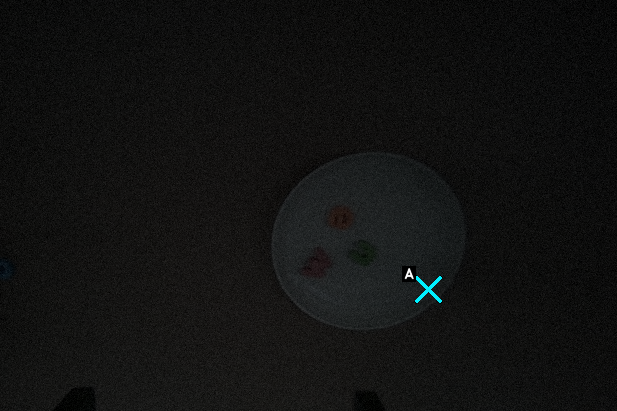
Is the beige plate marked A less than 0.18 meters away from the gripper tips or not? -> no
